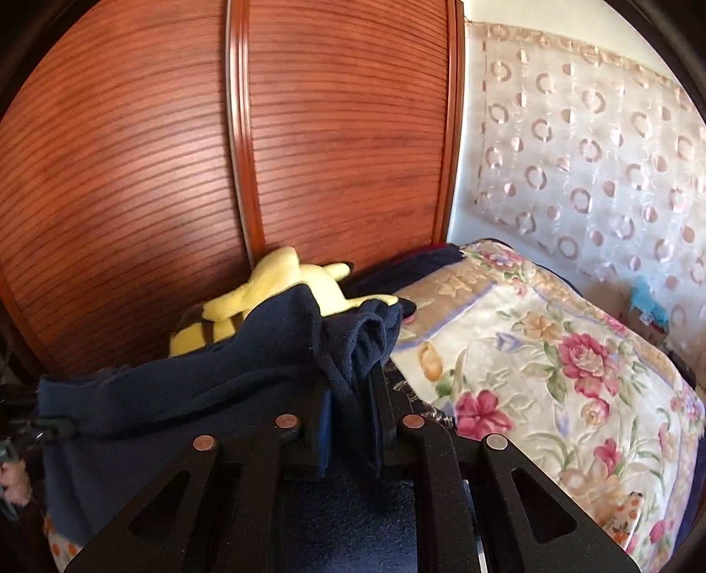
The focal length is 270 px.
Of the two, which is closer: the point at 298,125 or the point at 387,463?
the point at 387,463

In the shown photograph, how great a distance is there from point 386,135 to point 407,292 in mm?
440

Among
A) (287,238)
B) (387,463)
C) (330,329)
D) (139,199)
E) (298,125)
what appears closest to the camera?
(387,463)

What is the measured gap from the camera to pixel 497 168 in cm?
140.5

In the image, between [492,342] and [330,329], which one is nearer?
[330,329]

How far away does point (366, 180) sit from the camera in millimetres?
707

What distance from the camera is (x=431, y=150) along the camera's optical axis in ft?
2.563

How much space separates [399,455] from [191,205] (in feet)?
2.003

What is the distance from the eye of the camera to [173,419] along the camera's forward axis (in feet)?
0.388

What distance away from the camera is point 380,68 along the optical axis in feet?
1.720

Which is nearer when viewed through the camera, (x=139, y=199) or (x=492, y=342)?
(x=139, y=199)

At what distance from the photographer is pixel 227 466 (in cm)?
6.2

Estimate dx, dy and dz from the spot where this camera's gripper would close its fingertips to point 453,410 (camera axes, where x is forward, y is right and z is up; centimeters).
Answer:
(31.3, 18.2, -16.3)

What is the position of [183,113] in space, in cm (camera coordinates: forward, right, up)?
(37.4, -33.8, 37.5)

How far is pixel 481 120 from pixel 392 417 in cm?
190.7

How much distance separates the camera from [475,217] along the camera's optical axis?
5.551ft

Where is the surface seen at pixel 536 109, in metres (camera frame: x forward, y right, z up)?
(0.997, 1.053, 1.085)

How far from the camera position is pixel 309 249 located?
0.720 m

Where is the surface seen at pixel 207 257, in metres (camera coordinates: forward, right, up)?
(0.579, -0.342, 0.101)

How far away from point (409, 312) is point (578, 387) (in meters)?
0.469

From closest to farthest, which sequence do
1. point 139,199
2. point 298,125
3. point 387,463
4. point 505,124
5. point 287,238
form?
point 387,463 < point 139,199 < point 298,125 < point 287,238 < point 505,124

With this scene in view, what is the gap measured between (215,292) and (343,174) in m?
0.450

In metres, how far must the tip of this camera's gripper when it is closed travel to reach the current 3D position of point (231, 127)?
0.558

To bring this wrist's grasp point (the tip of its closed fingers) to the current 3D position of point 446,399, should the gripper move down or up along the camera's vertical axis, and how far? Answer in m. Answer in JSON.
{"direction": "down", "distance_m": 0.146}

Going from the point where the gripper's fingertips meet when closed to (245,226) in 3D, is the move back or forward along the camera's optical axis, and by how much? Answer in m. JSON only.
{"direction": "forward", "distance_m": 0.448}

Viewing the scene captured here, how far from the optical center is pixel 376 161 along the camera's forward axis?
2.262 ft

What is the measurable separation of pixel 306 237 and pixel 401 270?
283 millimetres
